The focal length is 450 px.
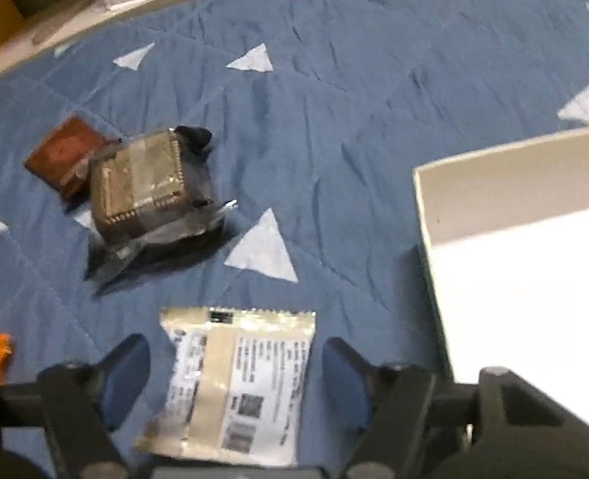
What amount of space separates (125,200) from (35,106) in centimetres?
21.7

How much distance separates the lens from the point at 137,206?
8.13 inches

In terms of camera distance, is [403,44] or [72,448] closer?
[72,448]

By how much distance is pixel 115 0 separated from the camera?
427mm

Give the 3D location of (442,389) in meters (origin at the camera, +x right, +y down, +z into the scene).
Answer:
(0.033, 0.032, 0.091)

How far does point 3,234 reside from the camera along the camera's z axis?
0.258 meters

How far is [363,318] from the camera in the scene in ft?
0.633

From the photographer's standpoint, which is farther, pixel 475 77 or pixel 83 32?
pixel 83 32

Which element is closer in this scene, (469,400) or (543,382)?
(469,400)

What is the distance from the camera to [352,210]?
0.222 m

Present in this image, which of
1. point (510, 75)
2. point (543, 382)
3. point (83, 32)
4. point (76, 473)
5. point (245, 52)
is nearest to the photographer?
point (76, 473)

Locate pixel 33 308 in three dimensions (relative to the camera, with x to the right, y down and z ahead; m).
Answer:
(-0.148, 0.040, 0.223)

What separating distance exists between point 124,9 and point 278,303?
390 millimetres

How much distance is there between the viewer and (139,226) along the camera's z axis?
0.681 feet

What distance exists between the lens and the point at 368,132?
246mm

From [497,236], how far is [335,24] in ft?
0.669

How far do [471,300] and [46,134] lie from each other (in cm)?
31.5

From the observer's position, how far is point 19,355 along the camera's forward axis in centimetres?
20.7

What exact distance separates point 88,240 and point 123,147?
5.8 centimetres

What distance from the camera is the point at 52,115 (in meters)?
0.320

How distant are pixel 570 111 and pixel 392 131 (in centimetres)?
11.5

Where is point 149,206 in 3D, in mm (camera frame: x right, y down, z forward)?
(-69, -16, 206)

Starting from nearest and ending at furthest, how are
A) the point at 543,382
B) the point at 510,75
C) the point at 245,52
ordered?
the point at 543,382 → the point at 510,75 → the point at 245,52
